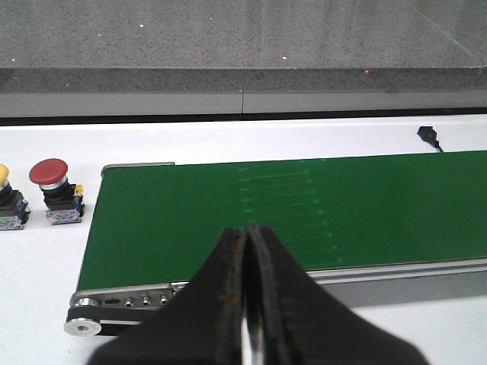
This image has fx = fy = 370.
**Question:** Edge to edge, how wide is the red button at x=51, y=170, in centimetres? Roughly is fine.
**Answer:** around 4 centimetres

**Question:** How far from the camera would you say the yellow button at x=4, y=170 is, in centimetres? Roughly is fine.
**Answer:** around 40 centimetres

